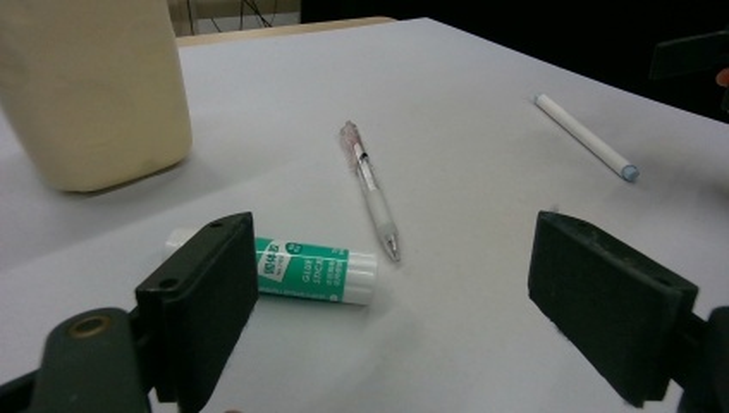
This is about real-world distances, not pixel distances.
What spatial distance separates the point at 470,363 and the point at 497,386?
0.55 inches

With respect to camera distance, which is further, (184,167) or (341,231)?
(184,167)

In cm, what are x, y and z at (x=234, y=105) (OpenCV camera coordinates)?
(-11.2, -8.8, 32.3)

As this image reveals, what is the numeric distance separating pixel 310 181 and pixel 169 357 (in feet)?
0.642

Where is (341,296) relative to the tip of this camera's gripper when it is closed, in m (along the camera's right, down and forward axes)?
(-0.020, 0.034, 0.059)

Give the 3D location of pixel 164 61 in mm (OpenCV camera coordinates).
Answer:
(-107, -78, 199)

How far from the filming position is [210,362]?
0.072m

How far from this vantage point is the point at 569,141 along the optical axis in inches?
14.01

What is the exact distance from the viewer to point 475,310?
0.626 ft

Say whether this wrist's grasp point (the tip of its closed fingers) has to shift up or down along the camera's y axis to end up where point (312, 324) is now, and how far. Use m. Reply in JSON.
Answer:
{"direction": "down", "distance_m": 0.047}

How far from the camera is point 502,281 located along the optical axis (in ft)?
0.683

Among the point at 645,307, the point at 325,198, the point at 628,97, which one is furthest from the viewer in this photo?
the point at 628,97

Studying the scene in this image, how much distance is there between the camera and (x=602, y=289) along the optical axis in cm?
7.3

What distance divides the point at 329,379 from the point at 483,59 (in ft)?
1.628

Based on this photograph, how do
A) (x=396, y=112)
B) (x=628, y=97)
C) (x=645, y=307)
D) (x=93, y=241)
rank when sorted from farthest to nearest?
(x=628, y=97), (x=396, y=112), (x=93, y=241), (x=645, y=307)

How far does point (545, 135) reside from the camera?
1.187 feet

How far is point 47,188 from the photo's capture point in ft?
0.709

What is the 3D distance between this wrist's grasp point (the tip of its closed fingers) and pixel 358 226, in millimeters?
115

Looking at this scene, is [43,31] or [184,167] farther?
[184,167]

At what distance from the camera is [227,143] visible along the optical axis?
0.908 ft

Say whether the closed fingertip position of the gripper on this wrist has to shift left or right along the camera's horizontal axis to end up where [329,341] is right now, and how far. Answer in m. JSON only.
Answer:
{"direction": "left", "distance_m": 0.025}

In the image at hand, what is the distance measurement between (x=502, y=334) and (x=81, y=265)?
207 millimetres

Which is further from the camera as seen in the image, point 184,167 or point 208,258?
point 184,167

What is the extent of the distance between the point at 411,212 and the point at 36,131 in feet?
0.672

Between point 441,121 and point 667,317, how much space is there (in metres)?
0.309

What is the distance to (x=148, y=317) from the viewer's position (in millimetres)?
63

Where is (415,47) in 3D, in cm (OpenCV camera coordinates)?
(7.1, -22.4, 52.3)
